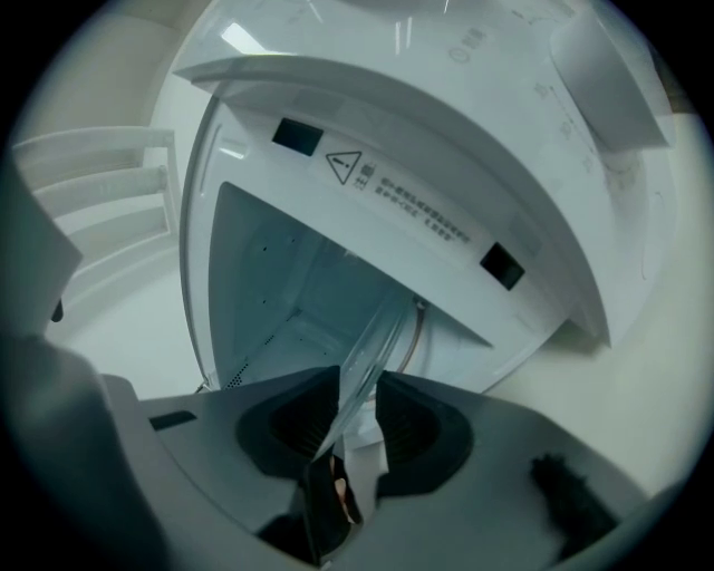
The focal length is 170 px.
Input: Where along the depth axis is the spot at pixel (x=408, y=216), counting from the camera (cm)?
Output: About 6.1 cm.
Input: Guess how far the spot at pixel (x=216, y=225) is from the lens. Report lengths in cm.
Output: I'd estimate 7.9 cm.
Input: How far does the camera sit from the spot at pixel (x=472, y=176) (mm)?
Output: Depth: 49 mm.
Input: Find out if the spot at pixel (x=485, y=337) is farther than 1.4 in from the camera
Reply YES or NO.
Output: YES.
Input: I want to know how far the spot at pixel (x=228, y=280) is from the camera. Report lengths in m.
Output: Estimated at 0.115 m.
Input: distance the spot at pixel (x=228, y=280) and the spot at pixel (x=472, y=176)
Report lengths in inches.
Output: My estimate is 6.5 in.
